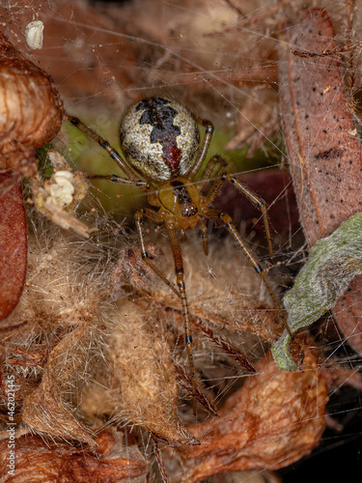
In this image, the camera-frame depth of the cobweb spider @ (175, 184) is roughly 29mm.
